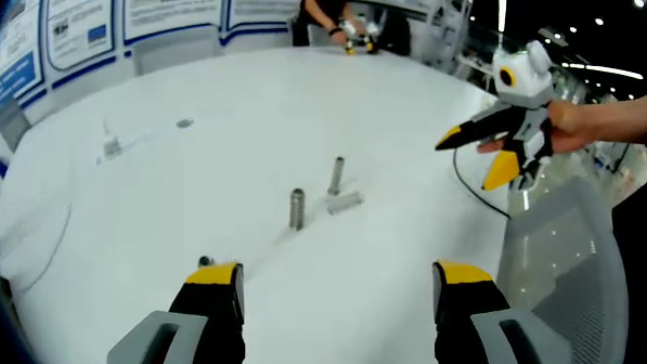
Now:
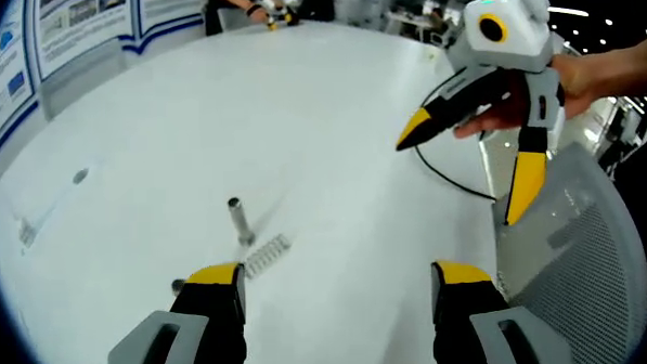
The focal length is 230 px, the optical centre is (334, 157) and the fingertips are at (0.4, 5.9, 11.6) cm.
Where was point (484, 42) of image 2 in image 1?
[503, 86]
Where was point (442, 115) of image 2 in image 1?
[469, 132]
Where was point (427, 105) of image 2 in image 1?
[461, 124]
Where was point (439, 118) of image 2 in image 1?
[466, 133]
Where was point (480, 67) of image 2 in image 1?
[501, 104]
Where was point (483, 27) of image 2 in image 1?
[502, 75]
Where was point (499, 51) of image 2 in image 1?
[510, 92]
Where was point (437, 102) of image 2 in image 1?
[468, 123]
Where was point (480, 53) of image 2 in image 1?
[500, 94]
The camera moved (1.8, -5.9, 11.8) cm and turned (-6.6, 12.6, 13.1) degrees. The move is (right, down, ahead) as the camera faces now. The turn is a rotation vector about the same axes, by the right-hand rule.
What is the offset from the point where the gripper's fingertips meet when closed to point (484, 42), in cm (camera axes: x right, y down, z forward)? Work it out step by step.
In image 1: (503, 86)
Lens distortion: too large to triangulate
Estimated depth: about 14.6 cm
Right of the camera: about 12.7 cm
Down from the camera: about -9.7 cm
Offset = (right, down, depth) - fingertips = (12.7, -9.7, 14.6) - (0.4, 5.9, 11.6) = (12.3, -15.6, 3.0) cm
Between the fingers? no
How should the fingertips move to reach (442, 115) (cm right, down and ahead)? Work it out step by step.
In image 1: (469, 132)
Lens distortion: too large to triangulate
Estimated depth: about 19.7 cm
Right of the camera: about 10.1 cm
Down from the camera: about -4.0 cm
Offset = (right, down, depth) - fingertips = (10.1, -4.0, 19.7) - (0.4, 5.9, 11.6) = (9.7, -9.9, 8.1) cm
Between the fingers? no
